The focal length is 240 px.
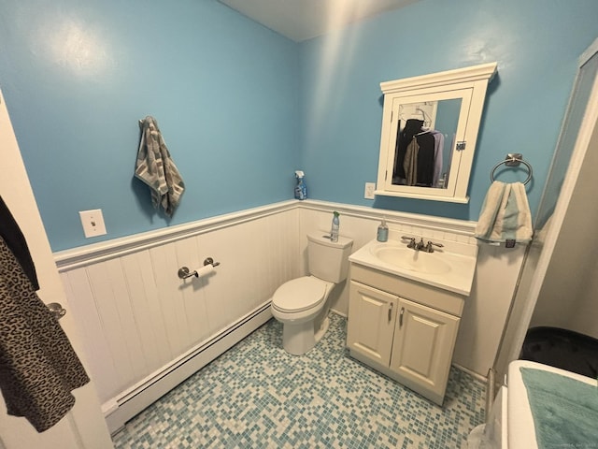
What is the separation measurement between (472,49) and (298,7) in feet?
3.24

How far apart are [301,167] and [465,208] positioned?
4.12 ft

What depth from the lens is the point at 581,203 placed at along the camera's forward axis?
0.97 meters

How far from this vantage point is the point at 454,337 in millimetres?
1224

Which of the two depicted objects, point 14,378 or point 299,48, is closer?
point 14,378

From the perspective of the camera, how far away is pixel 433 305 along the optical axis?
1254 mm

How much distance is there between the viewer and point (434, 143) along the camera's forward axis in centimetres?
144

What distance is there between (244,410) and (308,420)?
37 cm

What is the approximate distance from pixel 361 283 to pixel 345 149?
0.99 metres

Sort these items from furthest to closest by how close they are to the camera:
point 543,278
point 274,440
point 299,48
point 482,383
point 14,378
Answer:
point 299,48 → point 482,383 → point 274,440 → point 543,278 → point 14,378

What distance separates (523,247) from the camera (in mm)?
1302

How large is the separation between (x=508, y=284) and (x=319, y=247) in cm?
117

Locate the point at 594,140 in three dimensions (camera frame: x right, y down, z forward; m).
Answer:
(1.05, -0.30, 0.86)

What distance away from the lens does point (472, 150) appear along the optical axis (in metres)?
1.32

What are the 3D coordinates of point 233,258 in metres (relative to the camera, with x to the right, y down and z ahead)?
(-0.47, 0.24, 1.71)

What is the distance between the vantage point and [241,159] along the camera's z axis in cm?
167

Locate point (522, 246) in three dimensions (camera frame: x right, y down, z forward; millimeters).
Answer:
(1210, 119, 1303)

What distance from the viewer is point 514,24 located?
115 cm

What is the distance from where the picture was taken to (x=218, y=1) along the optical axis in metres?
1.36

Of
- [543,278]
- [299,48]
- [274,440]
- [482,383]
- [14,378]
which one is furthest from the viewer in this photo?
[299,48]

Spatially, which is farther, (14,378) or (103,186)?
(103,186)

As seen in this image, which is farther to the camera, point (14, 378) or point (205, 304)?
point (205, 304)

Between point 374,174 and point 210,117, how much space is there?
114 cm
